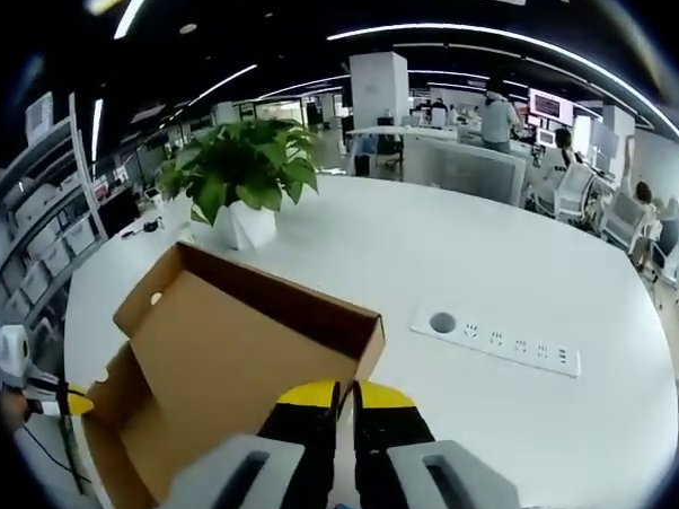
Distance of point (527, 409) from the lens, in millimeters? 175 mm.
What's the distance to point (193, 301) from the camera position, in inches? 9.1 in.
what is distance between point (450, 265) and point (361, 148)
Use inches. 161.8 in.
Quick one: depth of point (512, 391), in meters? 0.202 m.
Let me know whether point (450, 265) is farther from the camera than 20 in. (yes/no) No.
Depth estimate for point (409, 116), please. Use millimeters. 4110 mm.
